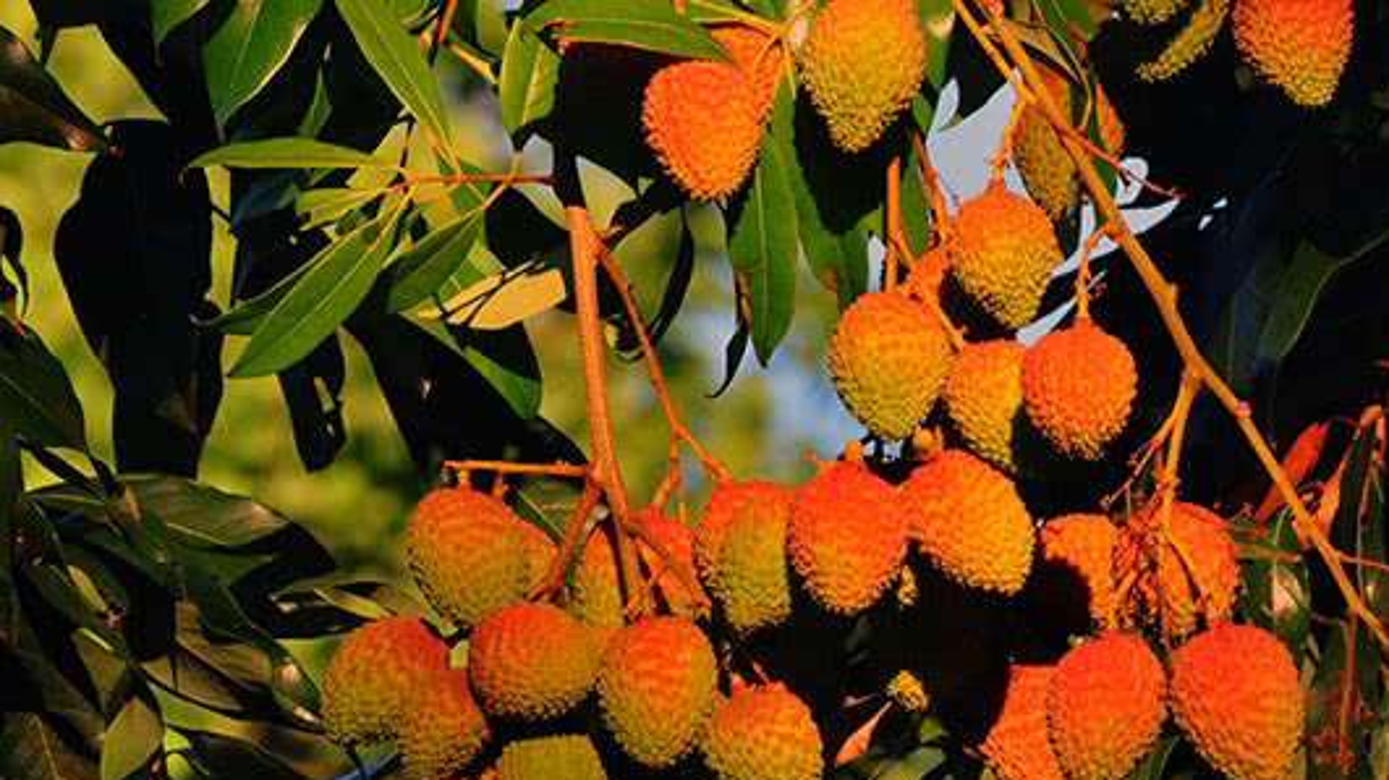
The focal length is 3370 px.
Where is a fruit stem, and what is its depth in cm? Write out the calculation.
Position in the image: (600, 380)
Endpoints: (568, 155), (631, 600)
Span in the image = √((631 − 568)² + (600 − 155)²) = 449 px
Physical span ≈ 9.7 cm
Depth = focal length × physical span ÷ span in the image = 3370 × 9.7 ÷ 449 = 72.8 cm
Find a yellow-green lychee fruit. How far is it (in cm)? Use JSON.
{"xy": [1026, 747], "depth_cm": 73.6}
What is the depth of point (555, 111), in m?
0.77
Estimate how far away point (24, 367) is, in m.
0.76
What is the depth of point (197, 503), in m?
0.83
